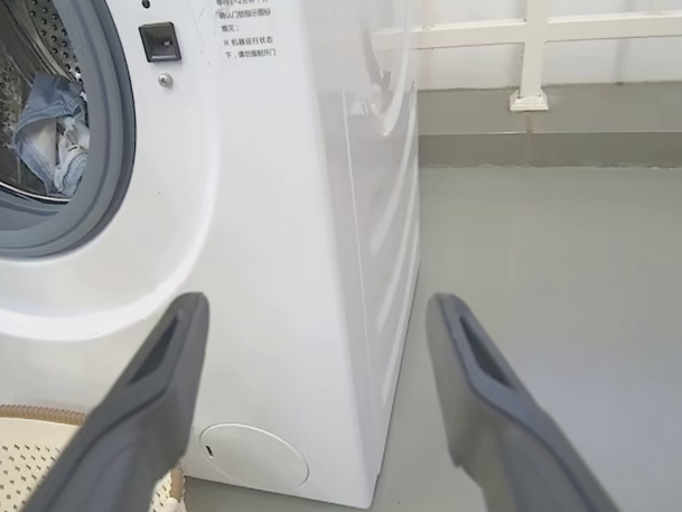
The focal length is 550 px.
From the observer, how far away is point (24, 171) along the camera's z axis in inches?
20.51

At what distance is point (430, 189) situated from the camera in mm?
958

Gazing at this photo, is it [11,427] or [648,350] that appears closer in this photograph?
[11,427]

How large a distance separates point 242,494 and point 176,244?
30.5 cm

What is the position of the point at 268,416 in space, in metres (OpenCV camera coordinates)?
(-0.059, 0.128, 0.449)

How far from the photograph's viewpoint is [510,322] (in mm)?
700

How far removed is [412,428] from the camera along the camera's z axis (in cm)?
59.7

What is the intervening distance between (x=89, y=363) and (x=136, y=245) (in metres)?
0.144

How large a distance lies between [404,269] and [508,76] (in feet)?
1.912

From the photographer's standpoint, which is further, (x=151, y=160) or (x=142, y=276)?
(x=142, y=276)

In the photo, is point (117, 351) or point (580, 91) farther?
point (580, 91)

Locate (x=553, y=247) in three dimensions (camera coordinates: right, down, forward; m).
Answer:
(0.299, -0.014, 0.805)

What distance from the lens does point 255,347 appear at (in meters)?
0.400

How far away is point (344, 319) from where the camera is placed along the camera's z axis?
1.202ft

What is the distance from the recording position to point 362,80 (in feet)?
1.196

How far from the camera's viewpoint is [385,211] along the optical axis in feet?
1.602

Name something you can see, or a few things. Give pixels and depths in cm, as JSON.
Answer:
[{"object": "white railing", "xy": [535, 20], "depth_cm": 91.9}]

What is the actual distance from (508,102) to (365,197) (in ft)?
2.496
